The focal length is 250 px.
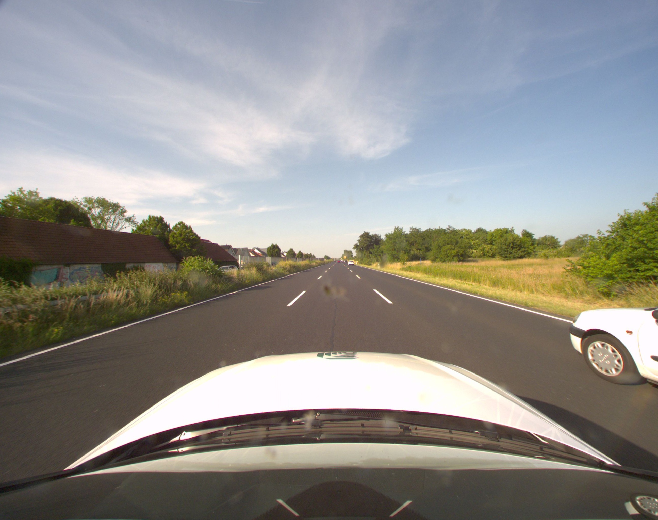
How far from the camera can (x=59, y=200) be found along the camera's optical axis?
172 feet

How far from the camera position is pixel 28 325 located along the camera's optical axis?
4964 millimetres

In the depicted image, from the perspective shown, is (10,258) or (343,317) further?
(10,258)

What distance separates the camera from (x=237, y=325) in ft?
19.7

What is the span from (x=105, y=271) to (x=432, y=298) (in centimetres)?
3317

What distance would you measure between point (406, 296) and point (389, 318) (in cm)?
406

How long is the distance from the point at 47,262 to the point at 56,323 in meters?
24.3

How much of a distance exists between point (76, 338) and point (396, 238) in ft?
224

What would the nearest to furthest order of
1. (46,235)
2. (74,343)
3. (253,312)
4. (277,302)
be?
(74,343) < (253,312) < (277,302) < (46,235)

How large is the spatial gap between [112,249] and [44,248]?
6.71m

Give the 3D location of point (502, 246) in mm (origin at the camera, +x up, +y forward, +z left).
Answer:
(2641, 54060, -37032)

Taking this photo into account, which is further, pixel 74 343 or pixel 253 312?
pixel 253 312

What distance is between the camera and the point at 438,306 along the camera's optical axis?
7.86 m

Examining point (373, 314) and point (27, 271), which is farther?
point (27, 271)

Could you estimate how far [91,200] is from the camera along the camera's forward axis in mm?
74609

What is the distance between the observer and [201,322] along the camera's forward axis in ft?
20.9

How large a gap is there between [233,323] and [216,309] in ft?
7.29

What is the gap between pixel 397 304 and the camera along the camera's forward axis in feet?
27.1

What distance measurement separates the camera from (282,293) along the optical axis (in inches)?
457

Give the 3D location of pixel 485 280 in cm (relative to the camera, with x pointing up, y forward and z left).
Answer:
(-160, 1783, -1102)

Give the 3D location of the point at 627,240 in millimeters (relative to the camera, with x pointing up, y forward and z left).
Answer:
(738, 10310, -12312)

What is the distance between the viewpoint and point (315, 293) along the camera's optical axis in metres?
11.3

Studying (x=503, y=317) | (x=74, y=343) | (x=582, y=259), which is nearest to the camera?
(x=74, y=343)
